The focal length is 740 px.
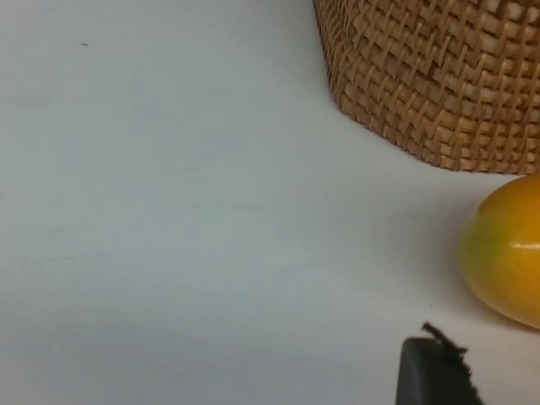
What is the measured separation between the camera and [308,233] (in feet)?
0.948

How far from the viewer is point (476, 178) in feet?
1.094

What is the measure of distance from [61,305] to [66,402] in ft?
0.117

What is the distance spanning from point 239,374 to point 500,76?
0.155 meters

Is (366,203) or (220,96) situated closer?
(366,203)

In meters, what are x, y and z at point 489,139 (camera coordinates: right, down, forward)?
(0.092, -0.027, 0.321)

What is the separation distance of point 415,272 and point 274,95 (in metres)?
0.113

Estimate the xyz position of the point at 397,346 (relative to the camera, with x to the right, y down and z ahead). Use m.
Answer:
(0.043, 0.049, 0.258)

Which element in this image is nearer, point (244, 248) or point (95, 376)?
point (95, 376)

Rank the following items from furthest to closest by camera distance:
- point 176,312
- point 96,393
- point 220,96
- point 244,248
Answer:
point 220,96, point 244,248, point 176,312, point 96,393

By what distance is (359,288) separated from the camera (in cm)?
27.4

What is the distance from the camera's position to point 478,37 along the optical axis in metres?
0.288

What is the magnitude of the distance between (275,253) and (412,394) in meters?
0.177

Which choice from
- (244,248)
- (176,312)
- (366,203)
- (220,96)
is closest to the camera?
(176,312)

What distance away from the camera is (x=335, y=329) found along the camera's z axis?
0.847 feet

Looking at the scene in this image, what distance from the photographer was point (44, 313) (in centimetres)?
24.0

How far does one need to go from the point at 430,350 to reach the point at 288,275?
0.164 metres

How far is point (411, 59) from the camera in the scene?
1.024 ft

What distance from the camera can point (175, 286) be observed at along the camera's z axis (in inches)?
10.15

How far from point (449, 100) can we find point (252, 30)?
12.3 centimetres

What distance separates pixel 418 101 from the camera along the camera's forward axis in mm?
320

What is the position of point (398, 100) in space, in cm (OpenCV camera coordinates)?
(5.5, -4.4, 32.5)
